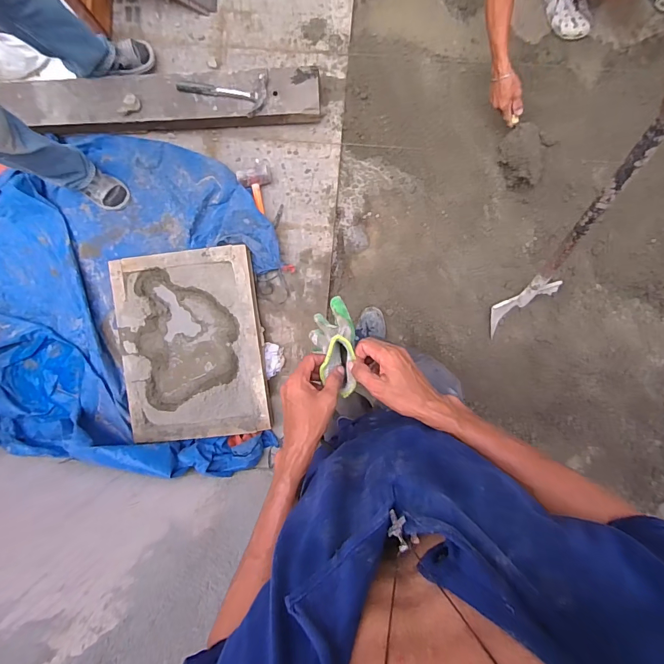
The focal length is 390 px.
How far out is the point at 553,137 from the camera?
4.345 feet

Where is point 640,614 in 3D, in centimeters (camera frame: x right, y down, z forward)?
(16.3, 14.9, 20.4)

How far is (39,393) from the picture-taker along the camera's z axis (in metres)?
1.407

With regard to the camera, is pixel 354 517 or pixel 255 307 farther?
pixel 255 307

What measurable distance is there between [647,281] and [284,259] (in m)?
1.241

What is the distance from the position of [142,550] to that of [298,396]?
747 millimetres

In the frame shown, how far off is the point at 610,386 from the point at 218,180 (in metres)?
1.474

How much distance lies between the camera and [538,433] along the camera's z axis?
1391mm

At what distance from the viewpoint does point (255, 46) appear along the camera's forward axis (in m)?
1.325

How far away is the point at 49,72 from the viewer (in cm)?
133.9

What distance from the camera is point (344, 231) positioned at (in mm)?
1383

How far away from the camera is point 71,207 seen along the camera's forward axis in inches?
53.98

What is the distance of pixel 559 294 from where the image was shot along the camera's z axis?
3.905 ft

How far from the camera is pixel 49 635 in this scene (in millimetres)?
676

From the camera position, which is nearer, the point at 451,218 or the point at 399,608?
the point at 399,608

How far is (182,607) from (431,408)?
0.688 metres

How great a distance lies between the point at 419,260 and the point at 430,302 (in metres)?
0.147

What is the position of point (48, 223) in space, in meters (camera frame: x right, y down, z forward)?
(-1.019, -0.390, 1.385)

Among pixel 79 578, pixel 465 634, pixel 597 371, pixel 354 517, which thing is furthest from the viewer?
pixel 597 371

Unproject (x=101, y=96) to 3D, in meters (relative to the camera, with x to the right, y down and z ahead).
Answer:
(-0.758, -0.774, 1.270)

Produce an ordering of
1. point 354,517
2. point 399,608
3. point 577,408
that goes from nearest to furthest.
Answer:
point 399,608
point 354,517
point 577,408

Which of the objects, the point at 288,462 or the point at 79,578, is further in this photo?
the point at 79,578

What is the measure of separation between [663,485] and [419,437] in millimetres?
1411
